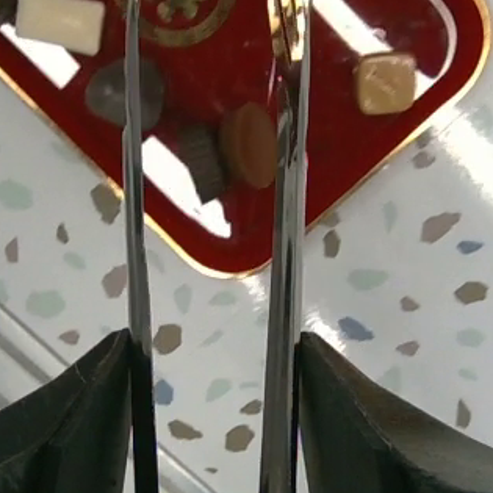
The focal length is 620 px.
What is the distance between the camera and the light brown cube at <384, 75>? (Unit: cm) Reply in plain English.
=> I'd say 26.5 cm.
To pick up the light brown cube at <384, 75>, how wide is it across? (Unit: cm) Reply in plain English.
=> Probably around 2.5 cm.
